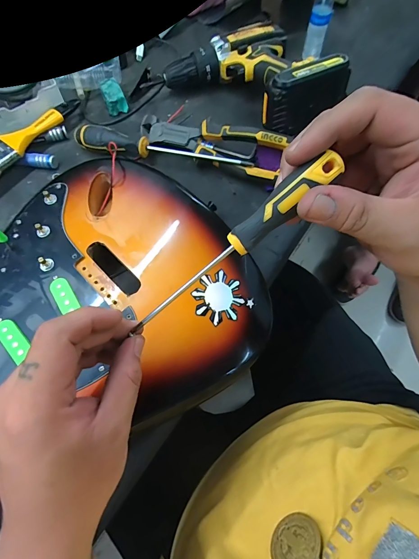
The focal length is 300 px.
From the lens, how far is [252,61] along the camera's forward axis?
0.435 m

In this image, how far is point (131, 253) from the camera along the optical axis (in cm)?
32.1

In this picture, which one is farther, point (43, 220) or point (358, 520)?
point (43, 220)

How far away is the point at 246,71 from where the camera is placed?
1.436 ft

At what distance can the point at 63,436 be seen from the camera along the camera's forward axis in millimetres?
159

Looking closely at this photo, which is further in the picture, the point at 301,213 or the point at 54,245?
the point at 54,245

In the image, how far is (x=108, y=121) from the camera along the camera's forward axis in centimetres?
46.6

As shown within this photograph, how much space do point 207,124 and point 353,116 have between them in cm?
28.3

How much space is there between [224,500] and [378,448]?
6.12 inches

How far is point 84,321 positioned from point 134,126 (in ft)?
1.250

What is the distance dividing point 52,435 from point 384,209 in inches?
8.43

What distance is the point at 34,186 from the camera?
16.54 inches

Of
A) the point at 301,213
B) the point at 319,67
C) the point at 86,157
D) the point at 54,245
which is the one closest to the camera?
the point at 301,213

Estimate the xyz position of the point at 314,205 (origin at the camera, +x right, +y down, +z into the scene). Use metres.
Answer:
(0.057, -0.040, 0.164)

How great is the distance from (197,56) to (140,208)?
0.278 metres

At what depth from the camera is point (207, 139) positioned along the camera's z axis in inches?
16.37

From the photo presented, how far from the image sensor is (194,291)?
0.992ft

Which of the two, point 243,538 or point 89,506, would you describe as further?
point 243,538

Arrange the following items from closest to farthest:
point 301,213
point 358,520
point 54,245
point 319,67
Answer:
point 301,213 < point 358,520 < point 54,245 < point 319,67

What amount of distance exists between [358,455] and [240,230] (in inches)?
9.28

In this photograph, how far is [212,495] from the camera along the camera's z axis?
311 mm

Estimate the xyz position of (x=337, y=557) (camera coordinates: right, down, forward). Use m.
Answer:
(0.091, 0.199, 0.214)

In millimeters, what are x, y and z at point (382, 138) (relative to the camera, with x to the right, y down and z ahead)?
(93, -76, 162)
